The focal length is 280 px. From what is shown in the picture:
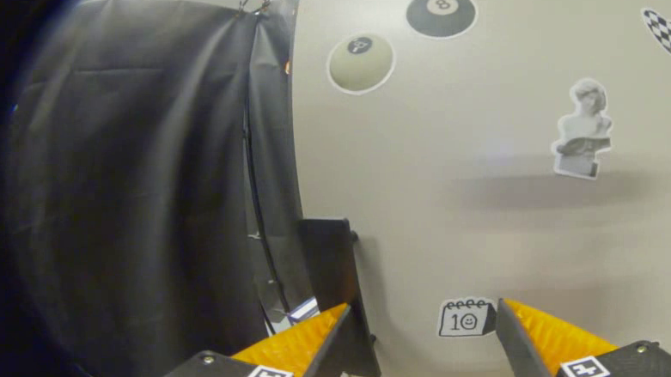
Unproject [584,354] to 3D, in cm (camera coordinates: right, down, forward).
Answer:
(8.5, 7.3, 5.5)

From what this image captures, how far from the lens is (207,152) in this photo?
0.716 metres

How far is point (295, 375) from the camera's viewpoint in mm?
81

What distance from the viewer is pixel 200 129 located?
2.289 feet

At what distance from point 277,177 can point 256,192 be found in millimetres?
94

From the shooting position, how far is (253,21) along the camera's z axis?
784 millimetres

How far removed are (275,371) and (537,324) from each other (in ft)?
0.371

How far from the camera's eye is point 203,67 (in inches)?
26.12

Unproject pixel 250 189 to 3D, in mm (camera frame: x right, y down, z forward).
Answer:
(-269, 1, 856)

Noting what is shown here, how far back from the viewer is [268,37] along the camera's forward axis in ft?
2.667

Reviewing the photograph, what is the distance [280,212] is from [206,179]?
0.824 feet

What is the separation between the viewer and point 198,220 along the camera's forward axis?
67.6 centimetres

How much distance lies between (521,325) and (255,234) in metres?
0.885

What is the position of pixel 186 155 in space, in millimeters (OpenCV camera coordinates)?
(-403, -97, 668)

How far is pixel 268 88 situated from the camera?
0.835 meters

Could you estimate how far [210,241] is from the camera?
690 mm
